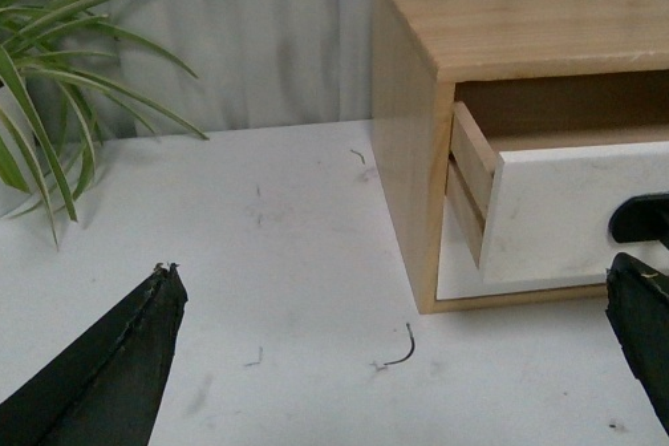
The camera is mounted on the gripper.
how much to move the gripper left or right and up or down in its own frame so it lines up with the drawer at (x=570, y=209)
Move the gripper 10.9 centimeters right and 8.7 centimeters down.
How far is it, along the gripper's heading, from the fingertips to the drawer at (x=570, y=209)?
The drawer at (x=570, y=209): 13.3 centimeters.
